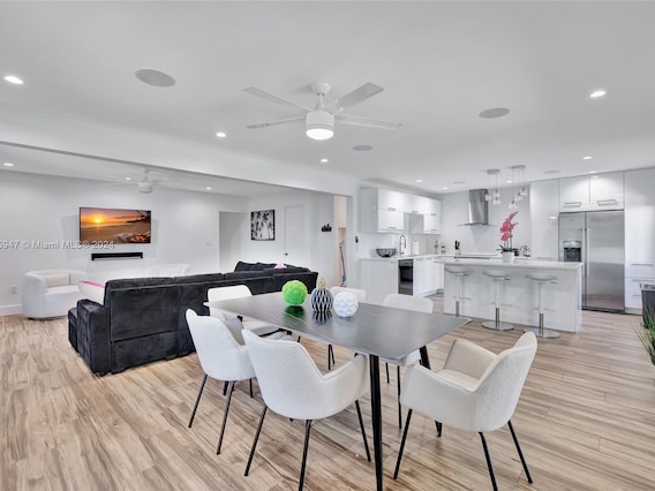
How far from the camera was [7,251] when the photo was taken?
19.7 feet

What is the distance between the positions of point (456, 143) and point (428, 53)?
222 centimetres

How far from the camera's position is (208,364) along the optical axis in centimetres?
223

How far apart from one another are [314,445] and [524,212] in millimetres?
7347

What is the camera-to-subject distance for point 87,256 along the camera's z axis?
22.4 feet

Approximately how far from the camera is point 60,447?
7.13 feet

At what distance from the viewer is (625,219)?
563 centimetres

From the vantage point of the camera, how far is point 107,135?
359 cm

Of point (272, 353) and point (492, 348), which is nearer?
point (272, 353)

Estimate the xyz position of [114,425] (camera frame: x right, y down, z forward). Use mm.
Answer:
(-1510, 1284, 2411)

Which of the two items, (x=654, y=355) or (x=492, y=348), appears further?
(x=492, y=348)

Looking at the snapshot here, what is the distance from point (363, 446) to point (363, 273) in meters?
4.76

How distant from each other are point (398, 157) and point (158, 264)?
598 centimetres

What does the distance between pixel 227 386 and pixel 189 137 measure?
2.79 meters

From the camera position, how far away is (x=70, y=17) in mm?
1862

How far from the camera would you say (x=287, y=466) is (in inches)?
77.1

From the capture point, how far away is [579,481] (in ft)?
5.82

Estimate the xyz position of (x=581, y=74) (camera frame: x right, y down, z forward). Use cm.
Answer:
(187, -126, 241)

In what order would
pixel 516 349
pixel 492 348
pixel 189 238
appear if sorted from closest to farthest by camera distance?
pixel 516 349 < pixel 492 348 < pixel 189 238

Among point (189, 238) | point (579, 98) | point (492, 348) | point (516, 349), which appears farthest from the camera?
point (189, 238)

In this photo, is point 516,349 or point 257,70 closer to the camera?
point 516,349

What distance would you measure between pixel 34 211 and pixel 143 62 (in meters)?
5.74

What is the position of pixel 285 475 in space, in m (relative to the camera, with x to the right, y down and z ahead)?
(-0.23, 1.29, 1.88)
